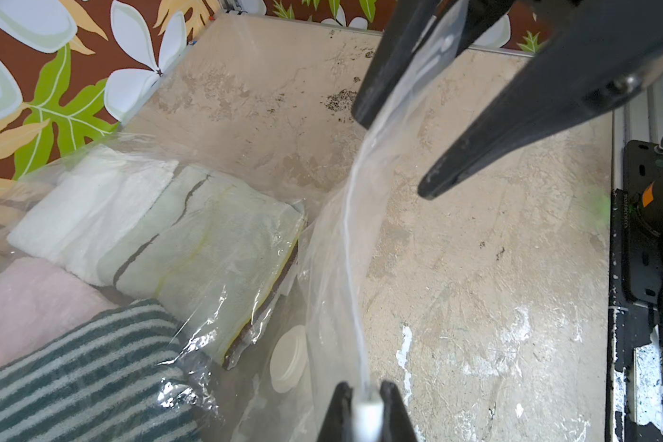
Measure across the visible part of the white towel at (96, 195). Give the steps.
Actual size ~ 15.5 cm
Edge pixels: (56, 263), (122, 152)
Apparent size = sqrt((122 - 56)**2 + (263 - 152)**2) = 129 px
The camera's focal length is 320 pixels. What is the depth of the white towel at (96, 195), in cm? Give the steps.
Distance from the camera = focal length * actual size / apparent size = 320 * 15.5 / 129 = 38.4 cm
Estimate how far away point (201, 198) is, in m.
0.407
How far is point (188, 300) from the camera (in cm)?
35.0
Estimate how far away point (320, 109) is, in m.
0.493
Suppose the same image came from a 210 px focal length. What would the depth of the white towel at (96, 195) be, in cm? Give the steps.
Distance from the camera = focal length * actual size / apparent size = 210 * 15.5 / 129 = 25.2 cm
